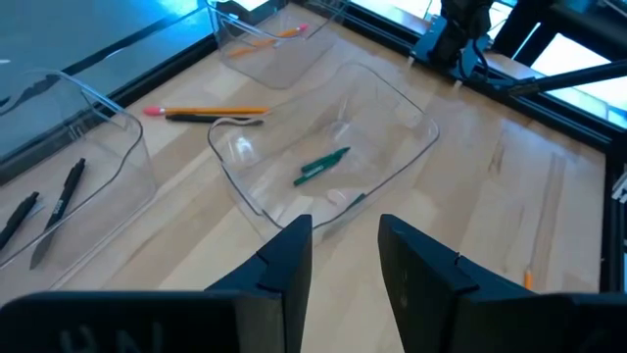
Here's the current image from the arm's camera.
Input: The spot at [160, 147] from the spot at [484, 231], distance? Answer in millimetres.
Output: 483mm
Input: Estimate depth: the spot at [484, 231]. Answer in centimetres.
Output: 45.4cm
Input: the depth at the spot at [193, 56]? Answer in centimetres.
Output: 56.2cm
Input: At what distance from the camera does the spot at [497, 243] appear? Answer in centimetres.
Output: 44.6cm
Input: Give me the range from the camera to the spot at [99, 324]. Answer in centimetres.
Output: 3.6cm
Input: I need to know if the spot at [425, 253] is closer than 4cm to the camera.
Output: no
